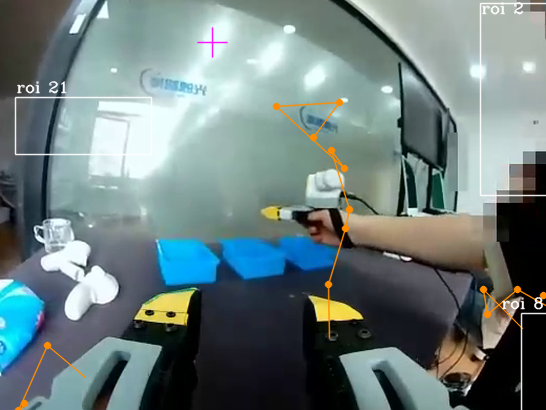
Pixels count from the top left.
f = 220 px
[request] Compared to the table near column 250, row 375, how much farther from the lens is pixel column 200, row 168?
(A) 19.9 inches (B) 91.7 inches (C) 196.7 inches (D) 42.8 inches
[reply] (A)
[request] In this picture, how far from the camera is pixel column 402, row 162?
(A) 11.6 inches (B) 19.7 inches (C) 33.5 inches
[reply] (C)
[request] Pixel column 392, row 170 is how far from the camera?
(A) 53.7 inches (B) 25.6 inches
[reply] (A)
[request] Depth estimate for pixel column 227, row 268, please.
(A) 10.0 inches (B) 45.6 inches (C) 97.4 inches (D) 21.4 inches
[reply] (D)
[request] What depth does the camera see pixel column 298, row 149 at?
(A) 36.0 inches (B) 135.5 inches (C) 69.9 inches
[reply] (A)
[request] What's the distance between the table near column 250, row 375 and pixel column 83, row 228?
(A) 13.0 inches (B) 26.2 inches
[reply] (B)
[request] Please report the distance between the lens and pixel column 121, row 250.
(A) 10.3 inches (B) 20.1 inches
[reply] (B)
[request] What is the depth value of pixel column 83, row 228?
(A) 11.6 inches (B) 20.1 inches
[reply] (B)
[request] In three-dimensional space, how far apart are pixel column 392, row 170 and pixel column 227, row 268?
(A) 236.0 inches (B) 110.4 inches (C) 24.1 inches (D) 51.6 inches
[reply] (D)
